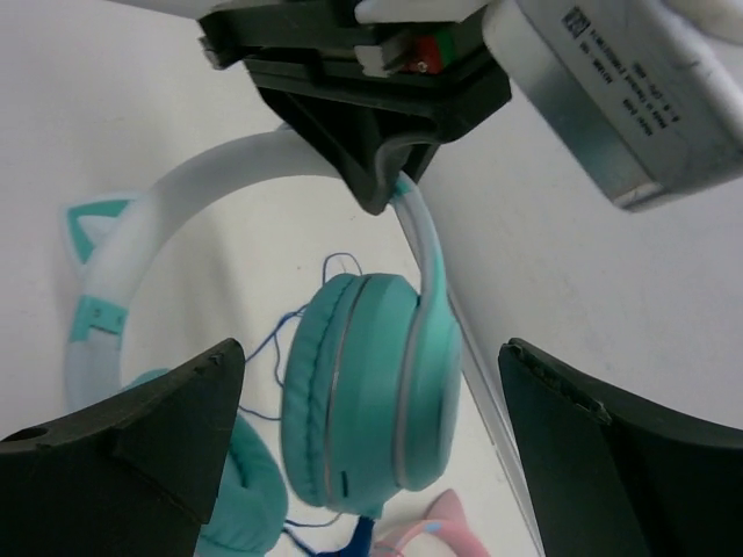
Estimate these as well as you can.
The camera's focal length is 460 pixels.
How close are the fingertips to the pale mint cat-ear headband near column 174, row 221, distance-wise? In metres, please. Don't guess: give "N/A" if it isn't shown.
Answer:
0.131 meters.
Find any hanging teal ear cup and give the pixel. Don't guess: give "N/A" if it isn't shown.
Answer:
column 372, row 395
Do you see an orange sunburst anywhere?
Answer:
No.
